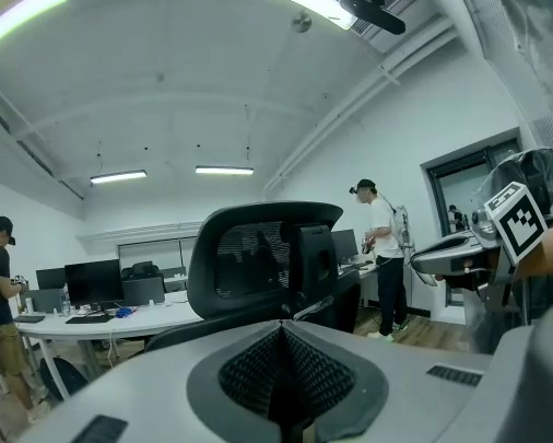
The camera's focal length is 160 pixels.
Q1. Quick one: depth of the spot at x=152, y=184?
A1. 3.82 m.

Q2. Quick one: depth of the spot at x=396, y=224?
A2. 1.47 m.

Q3. Quick one: depth of the spot at x=208, y=188?
A3. 4.42 m.

Q4. Quick one: depth of the spot at x=402, y=312?
A4. 1.45 m.

Q5. Quick one: depth of the spot at x=357, y=243?
A5. 2.46 m.

Q6. Quick one: depth of the spot at x=292, y=96?
A6. 2.44 m.

Q7. How far is the spot at x=357, y=243 from the spot at x=292, y=96?
A7. It's about 2.64 m.

